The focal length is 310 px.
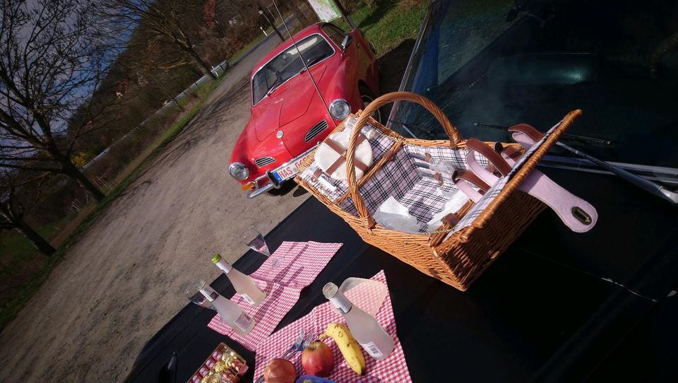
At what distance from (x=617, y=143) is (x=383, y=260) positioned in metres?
1.01

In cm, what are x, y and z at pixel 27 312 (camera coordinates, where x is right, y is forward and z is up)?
(-619, 623, -240)

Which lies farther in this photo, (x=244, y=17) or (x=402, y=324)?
(x=244, y=17)

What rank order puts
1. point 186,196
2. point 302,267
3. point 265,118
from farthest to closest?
point 186,196
point 265,118
point 302,267

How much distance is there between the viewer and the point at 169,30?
56.4 ft

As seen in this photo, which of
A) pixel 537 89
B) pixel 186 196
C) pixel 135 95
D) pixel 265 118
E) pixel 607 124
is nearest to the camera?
pixel 607 124

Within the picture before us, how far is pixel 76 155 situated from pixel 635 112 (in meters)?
19.1

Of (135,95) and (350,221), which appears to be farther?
(135,95)

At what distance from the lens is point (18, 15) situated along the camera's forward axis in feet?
28.0

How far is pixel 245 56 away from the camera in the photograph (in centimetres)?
1895

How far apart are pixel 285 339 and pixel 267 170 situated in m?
2.56

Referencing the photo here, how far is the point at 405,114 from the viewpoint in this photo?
86.6 inches

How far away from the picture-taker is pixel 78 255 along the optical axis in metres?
7.21

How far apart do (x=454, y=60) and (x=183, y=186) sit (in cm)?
666

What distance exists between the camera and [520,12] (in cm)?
165

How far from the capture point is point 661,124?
3.49 ft

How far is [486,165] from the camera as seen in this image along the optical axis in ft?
4.12

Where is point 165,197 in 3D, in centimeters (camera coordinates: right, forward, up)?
(-397, 718, -14)

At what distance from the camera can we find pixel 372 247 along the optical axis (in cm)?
159

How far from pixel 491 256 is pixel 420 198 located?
59 cm

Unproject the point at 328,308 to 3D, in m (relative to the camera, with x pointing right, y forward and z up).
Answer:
(-0.05, 1.42, -0.53)

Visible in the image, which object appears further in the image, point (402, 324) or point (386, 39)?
point (386, 39)

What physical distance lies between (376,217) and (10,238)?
51.6ft
